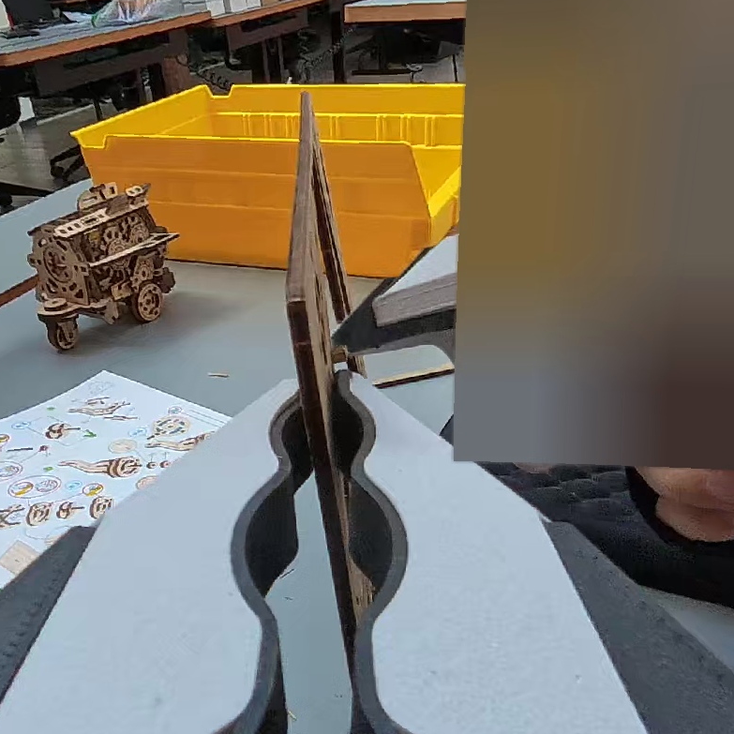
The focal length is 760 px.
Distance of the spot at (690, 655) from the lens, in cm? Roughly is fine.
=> 8 centimetres
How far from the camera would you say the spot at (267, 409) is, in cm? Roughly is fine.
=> 12 centimetres
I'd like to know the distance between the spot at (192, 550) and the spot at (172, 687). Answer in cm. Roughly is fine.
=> 2 centimetres
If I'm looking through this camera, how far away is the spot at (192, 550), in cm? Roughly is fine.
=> 9 centimetres
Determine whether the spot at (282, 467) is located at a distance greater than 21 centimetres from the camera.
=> No
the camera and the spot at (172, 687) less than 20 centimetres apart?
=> Yes
